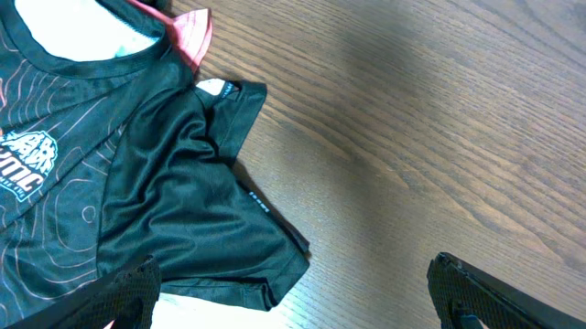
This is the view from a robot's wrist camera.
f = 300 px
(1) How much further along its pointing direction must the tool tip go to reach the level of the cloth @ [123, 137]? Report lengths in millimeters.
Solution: Roughly 174 mm.
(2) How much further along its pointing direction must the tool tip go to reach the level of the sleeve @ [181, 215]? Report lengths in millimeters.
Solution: Roughly 153 mm.
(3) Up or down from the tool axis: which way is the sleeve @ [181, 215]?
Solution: Down.
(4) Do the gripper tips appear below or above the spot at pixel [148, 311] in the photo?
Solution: Above.
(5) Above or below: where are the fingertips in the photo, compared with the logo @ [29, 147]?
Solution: Below.
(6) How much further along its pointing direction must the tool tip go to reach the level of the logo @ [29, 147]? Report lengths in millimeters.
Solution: Roughly 172 mm.
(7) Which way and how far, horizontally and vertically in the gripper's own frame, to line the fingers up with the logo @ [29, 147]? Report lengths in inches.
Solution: 9.4 in left and 1.2 in down.
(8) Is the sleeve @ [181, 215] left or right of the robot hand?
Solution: Left.
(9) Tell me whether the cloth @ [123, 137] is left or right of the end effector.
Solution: Left.
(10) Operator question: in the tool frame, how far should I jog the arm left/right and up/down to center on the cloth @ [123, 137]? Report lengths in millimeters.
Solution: 152 mm left and 21 mm down.
